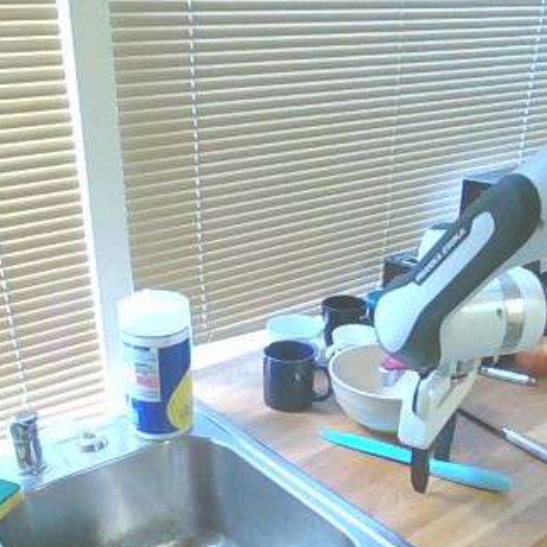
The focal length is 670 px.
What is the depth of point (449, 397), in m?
0.841
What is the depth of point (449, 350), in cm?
68.4
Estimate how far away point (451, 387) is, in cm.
84.8
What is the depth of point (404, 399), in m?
0.793
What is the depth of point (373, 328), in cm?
72.6
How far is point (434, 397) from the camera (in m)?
0.785
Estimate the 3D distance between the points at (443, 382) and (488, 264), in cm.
26.6
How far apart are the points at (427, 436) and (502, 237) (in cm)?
31.8
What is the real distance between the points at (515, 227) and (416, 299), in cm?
13.6
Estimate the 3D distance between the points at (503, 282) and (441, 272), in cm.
11.4
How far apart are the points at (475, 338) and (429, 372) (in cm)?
11.9
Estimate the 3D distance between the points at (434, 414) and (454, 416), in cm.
13.0
